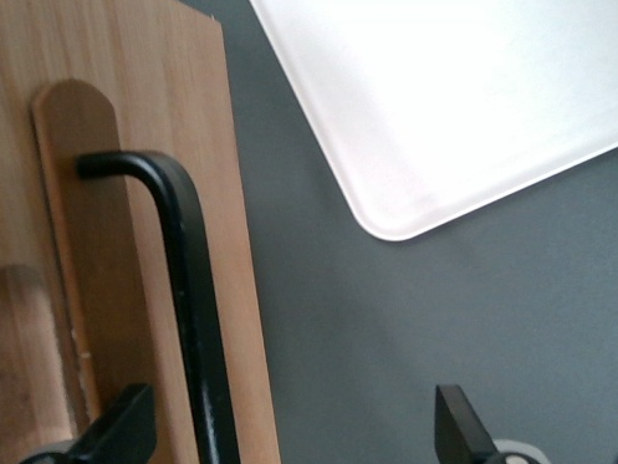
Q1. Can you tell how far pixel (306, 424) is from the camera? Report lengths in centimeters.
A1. 44.8 cm

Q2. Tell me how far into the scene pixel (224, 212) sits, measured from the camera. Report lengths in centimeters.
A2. 23.7 cm

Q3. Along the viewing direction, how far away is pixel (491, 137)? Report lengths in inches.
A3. 13.9 in

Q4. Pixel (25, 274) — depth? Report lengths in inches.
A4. 5.0 in

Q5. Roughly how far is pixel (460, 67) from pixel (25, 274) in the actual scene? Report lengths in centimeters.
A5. 32.0 cm

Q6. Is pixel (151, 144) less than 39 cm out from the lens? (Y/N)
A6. Y

